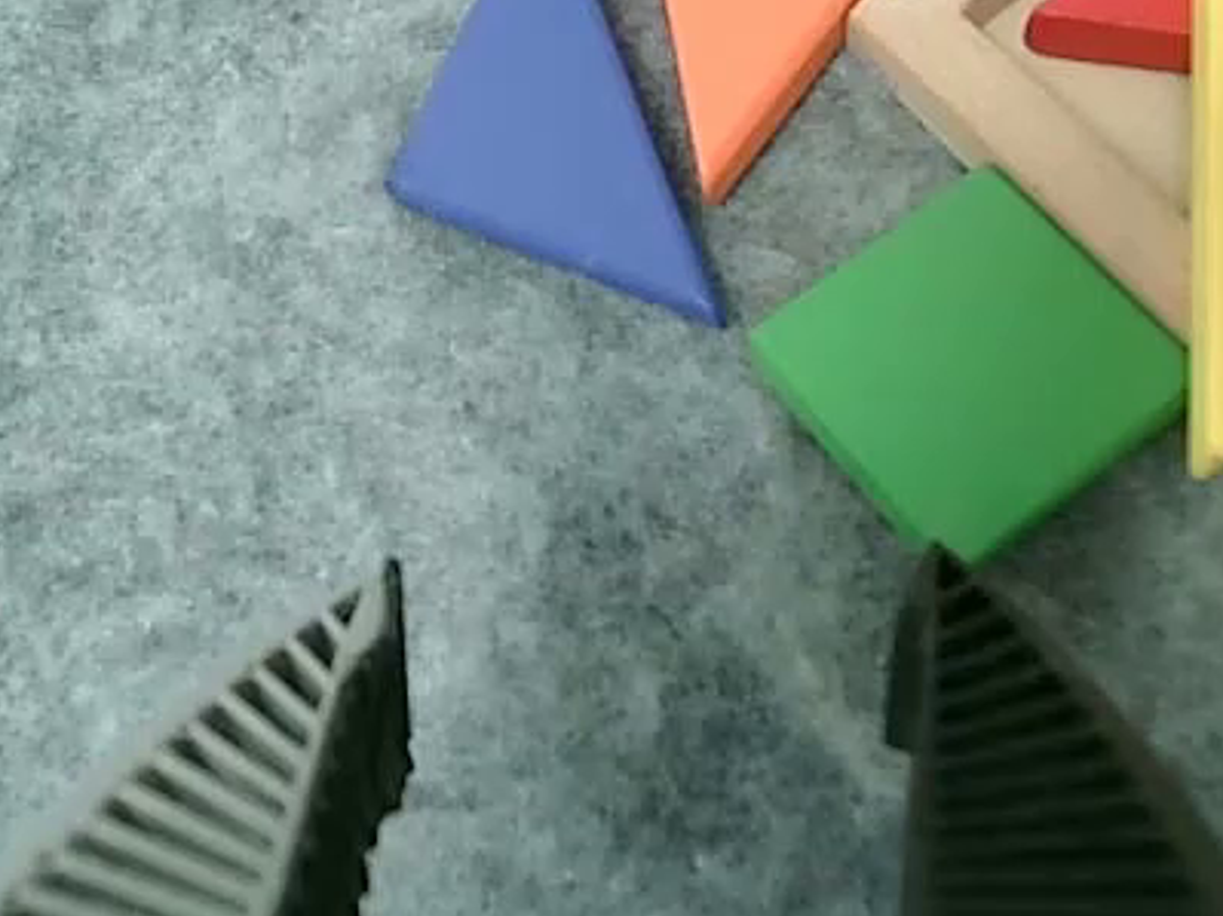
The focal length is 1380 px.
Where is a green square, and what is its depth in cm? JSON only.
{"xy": [970, 363], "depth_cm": 15.3}
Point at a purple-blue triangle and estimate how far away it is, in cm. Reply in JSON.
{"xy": [550, 114], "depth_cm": 17.4}
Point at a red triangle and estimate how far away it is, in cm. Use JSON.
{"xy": [1123, 7], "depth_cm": 16.4}
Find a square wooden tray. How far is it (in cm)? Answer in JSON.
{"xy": [970, 22], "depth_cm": 17.1}
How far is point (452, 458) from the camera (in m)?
0.17
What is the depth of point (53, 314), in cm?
18.9
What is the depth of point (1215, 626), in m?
0.15
